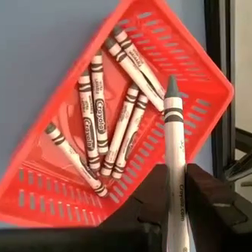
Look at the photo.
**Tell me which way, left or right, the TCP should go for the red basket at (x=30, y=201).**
The red basket at (x=30, y=201)? left.

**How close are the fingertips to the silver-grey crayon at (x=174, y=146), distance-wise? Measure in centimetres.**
1.7 centimetres.

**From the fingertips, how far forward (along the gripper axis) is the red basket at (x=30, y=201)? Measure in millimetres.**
39 millimetres along the approach axis.

